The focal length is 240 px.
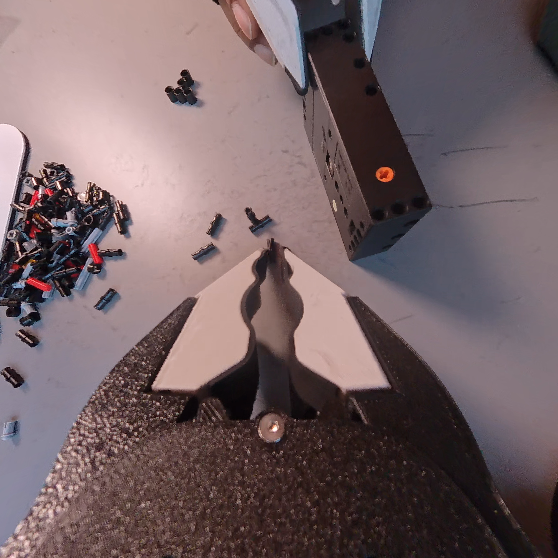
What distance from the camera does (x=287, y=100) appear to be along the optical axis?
0.176 metres

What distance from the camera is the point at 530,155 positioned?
14.5cm

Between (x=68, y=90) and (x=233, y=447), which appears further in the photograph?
(x=68, y=90)

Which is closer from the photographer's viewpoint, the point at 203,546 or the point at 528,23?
the point at 203,546

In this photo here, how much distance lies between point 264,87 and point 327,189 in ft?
0.334

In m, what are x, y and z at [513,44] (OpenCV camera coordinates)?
(0.159, -0.159, 0.160)

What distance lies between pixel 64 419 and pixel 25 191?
178 mm

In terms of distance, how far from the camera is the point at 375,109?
0.102 m

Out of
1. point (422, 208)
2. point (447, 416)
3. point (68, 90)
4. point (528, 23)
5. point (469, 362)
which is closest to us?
point (447, 416)

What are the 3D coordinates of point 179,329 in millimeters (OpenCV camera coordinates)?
(-34, 17, 82)

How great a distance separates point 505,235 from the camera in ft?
0.456

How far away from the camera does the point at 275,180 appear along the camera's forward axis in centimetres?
16.5

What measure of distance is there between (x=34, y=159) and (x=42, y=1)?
0.180 metres

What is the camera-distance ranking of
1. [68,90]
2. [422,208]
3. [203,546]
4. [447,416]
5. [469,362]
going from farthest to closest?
1. [68,90]
2. [469,362]
3. [422,208]
4. [447,416]
5. [203,546]

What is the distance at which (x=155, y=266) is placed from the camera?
0.540 ft

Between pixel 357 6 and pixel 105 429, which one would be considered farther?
pixel 357 6

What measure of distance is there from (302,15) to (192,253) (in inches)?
8.08

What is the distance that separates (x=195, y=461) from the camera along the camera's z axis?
0.154 feet

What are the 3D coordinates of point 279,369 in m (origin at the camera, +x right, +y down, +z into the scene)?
(0.000, 0.054, 0.142)

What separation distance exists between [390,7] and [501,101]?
0.365ft

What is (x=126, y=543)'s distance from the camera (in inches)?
1.49

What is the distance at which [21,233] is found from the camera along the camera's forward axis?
6.78 inches

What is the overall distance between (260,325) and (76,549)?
113 mm
